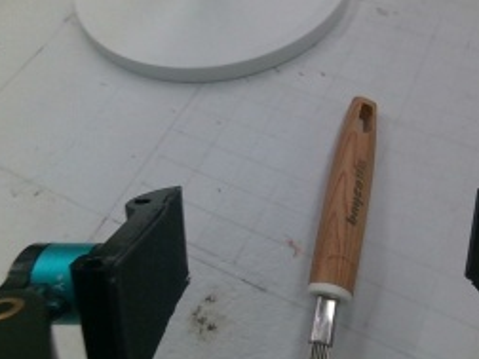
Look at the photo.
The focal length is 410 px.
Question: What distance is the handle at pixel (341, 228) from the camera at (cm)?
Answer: Approximately 19.2cm

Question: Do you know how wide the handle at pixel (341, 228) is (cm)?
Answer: Approximately 2.1cm

